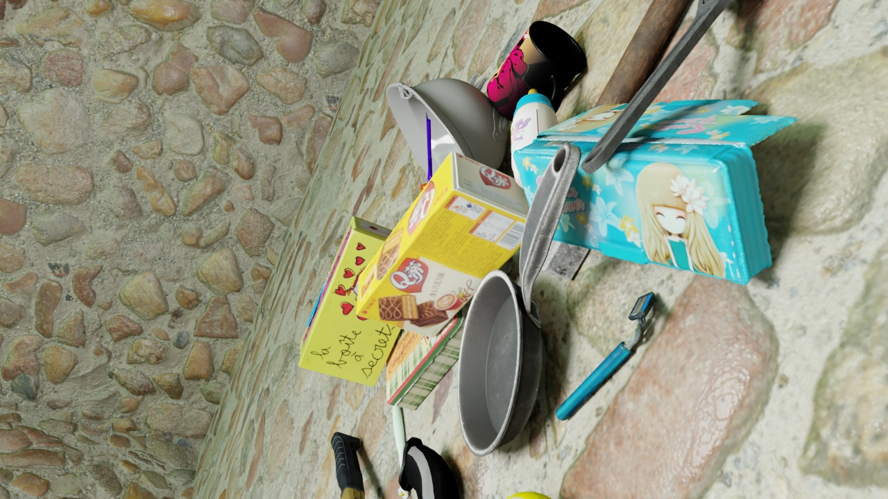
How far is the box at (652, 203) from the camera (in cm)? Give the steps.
Edge pixels: (514, 174), (757, 174)
Physical size ≈ 19.7 cm
Size in pixels = 757 − 514 = 243 px
Focal length ≈ 640 px
Distance = focal length × physical size ÷ size in pixels = 640 × 19.7 ÷ 243 = 51.9 cm
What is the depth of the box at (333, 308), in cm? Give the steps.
Edge pixels: (388, 229), (332, 376)
Physical size ≈ 22.7 cm
Size in pixels = √((388 − 332)² + (376 − 229)²) = 157 px
Distance = focal length × physical size ÷ size in pixels = 640 × 22.7 ÷ 157 = 92.5 cm
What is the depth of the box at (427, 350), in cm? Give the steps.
Edge pixels: (467, 305), (387, 401)
Physical size ≈ 17.1 cm
Size in pixels = √((467 − 387)² + (401 − 305)²) = 125 px
Distance = focal length × physical size ÷ size in pixels = 640 × 17.1 ÷ 125 = 87.6 cm
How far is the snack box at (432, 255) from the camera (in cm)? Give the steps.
Edge pixels: (501, 171), (393, 325)
Physical size ≈ 21.3 cm
Size in pixels = √((501 − 393)² + (325 − 171)²) = 188 px
Distance = focal length × physical size ÷ size in pixels = 640 × 21.3 ÷ 188 = 72.5 cm
